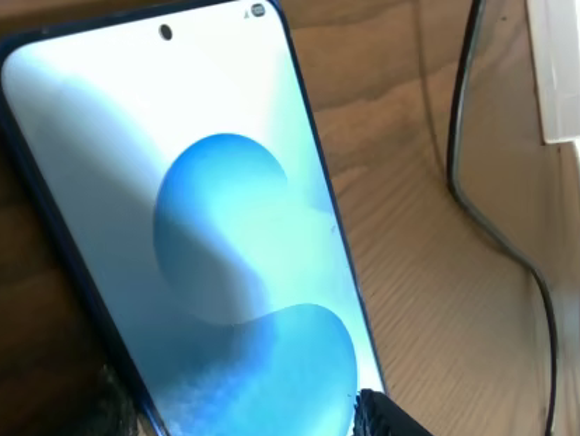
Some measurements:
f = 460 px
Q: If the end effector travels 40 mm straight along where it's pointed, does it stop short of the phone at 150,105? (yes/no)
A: no
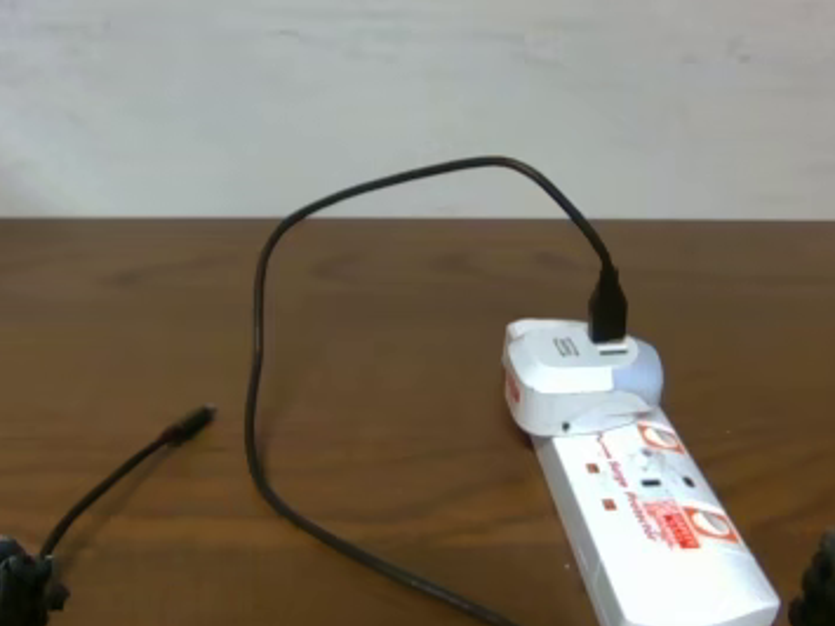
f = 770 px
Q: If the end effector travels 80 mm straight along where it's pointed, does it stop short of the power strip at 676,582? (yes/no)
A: yes
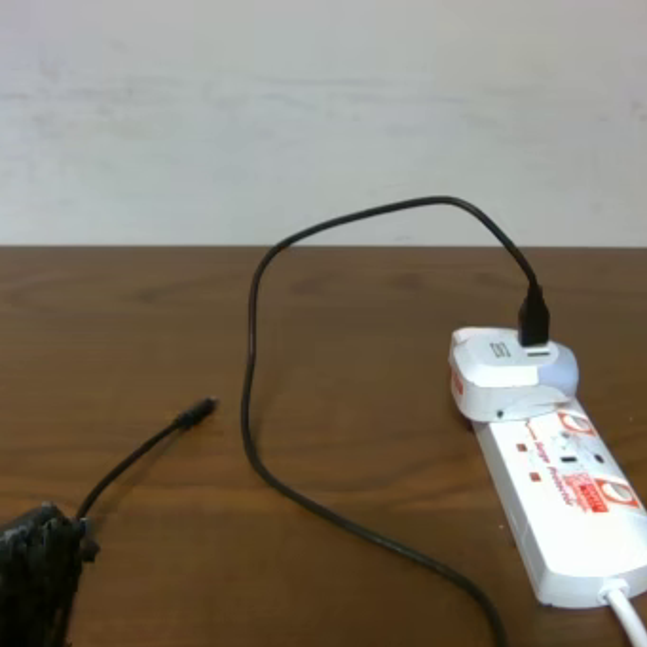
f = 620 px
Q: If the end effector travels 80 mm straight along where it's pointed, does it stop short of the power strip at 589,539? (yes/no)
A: yes
